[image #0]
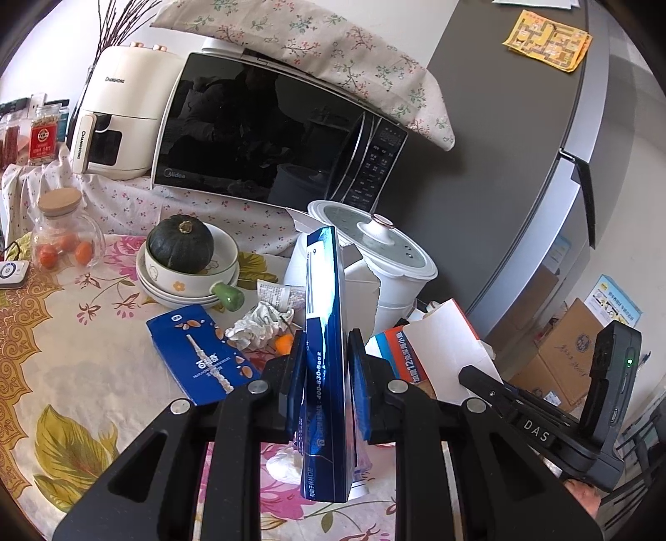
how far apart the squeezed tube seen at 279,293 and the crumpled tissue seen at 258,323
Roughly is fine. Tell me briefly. Close to 6 centimeters.
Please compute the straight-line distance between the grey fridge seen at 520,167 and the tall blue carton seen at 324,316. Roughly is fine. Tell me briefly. Best guess: 56 centimeters.
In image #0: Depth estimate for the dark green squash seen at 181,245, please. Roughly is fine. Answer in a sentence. It's about 31 centimeters away.
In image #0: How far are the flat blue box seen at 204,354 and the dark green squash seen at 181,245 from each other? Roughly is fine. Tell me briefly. Around 15 centimeters.
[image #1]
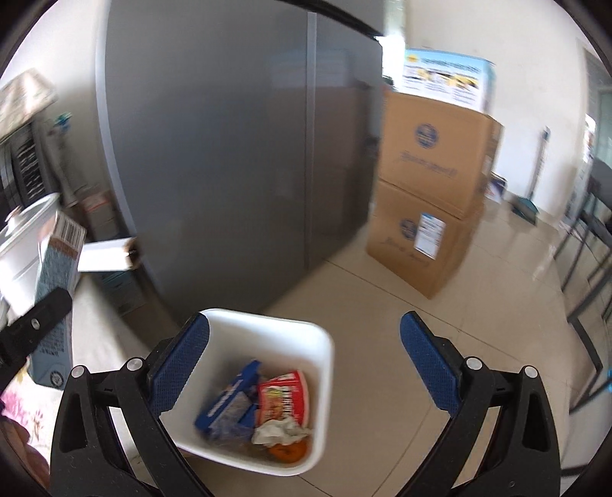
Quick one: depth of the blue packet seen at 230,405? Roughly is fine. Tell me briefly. Roughly 33 centimeters from the viewpoint.
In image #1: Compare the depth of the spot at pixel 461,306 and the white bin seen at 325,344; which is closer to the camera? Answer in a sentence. The white bin seen at 325,344 is nearer.
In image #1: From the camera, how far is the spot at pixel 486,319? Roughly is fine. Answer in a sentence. It's 63 centimeters away.
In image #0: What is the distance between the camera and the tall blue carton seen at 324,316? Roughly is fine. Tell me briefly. Around 11 centimeters.
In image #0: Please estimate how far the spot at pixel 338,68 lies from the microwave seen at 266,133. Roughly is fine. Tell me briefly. approx 17 centimeters
